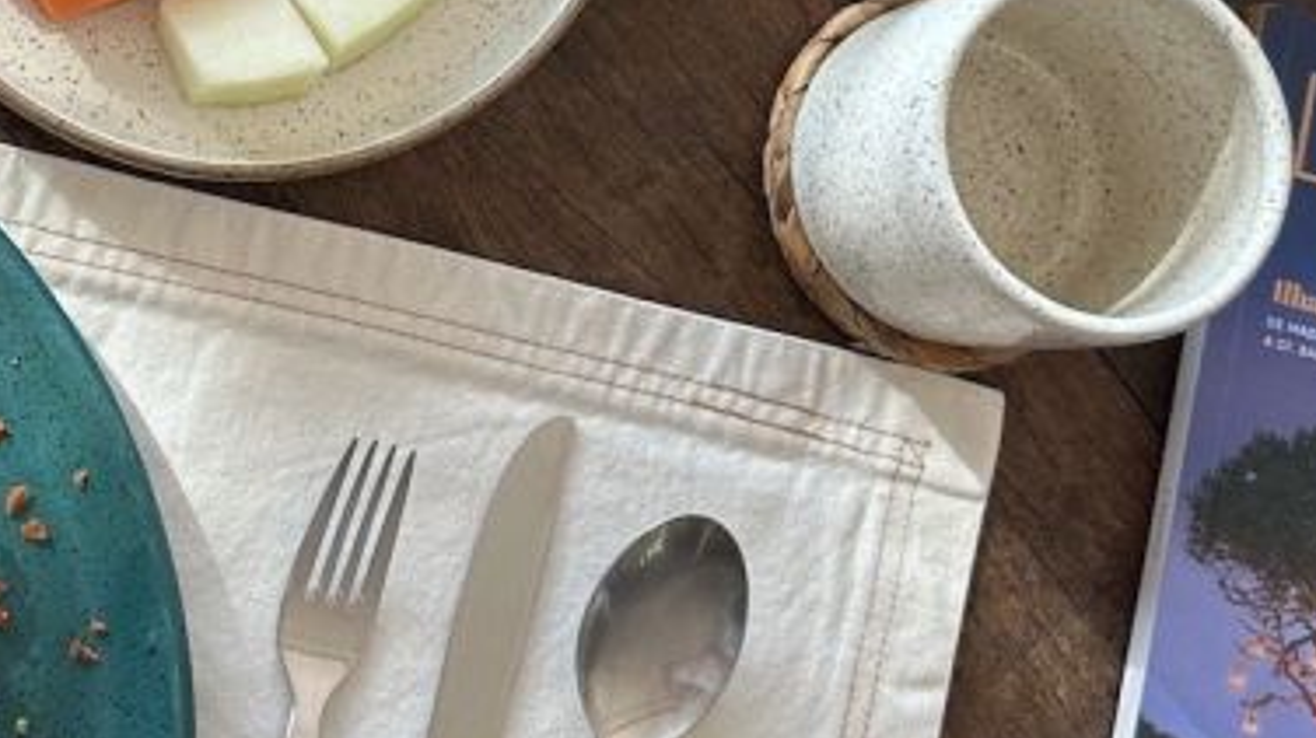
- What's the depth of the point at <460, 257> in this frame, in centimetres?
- 80.6 centimeters.
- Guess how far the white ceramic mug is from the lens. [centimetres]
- 80.9 centimeters.
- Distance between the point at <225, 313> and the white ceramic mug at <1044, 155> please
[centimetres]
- 19.9 centimeters.
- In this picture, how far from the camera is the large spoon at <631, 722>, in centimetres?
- 78.4 centimeters.
